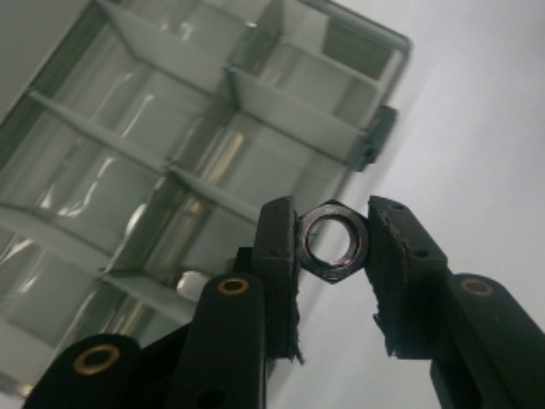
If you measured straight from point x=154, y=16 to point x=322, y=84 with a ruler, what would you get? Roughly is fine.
10 centimeters
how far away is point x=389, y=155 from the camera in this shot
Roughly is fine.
19 centimeters
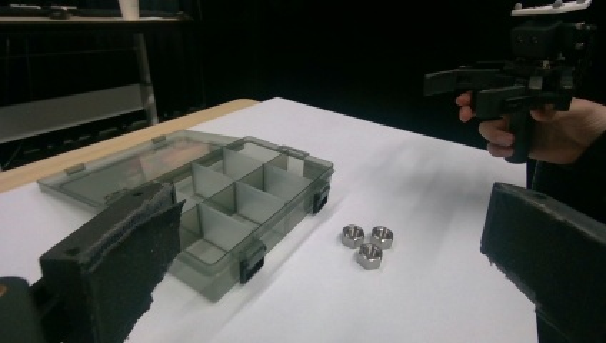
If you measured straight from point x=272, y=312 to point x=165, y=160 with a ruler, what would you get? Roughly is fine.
27 centimeters
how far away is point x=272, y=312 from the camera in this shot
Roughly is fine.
23 centimeters
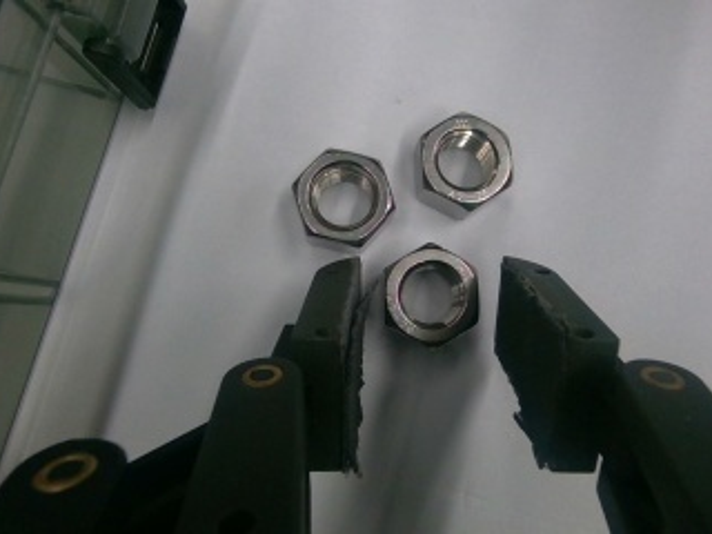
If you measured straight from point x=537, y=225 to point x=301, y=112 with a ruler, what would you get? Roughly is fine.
7 centimeters
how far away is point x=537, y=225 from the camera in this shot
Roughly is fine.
12 centimeters
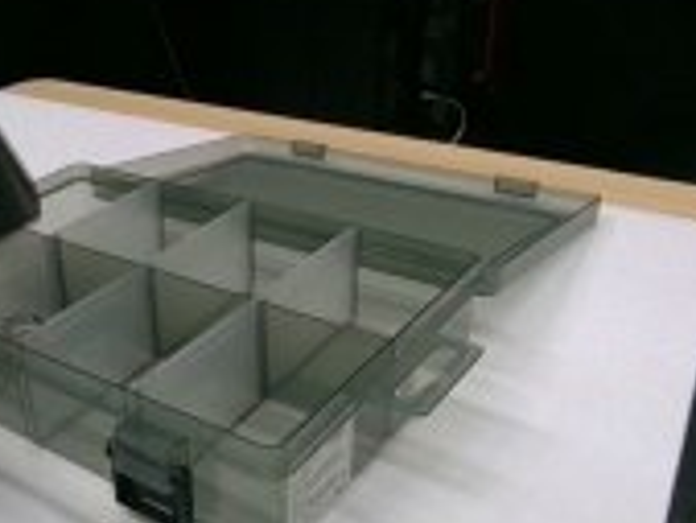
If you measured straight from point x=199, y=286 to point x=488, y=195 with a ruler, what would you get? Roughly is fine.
20 centimeters
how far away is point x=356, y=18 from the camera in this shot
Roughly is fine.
164 centimeters
